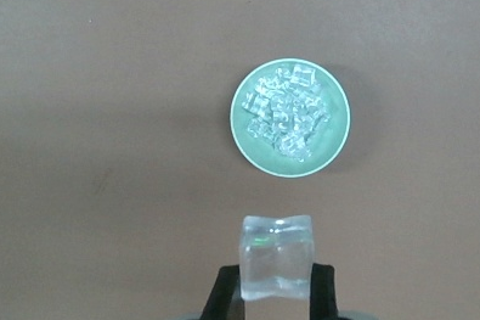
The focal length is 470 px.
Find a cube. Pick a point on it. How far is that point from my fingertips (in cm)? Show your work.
Where the fingertips would meet: at (275, 291), depth ≈ 16.4 cm
Cube: at (276, 256), depth ≈ 17.0 cm
Ahead = object depth − fingertip depth = 17.0 − 16.4 = 0.6 cm
Right of the fingertips ≈ 0.0 cm
Down from the fingertips ≈ -1.1 cm
Straight-line distance = √(ahead² + right² + down²) = √(0.6² + 0.0² + (-1.1)²) = 1.3 cm
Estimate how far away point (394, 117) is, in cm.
57.8
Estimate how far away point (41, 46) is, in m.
0.58
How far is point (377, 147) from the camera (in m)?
0.58
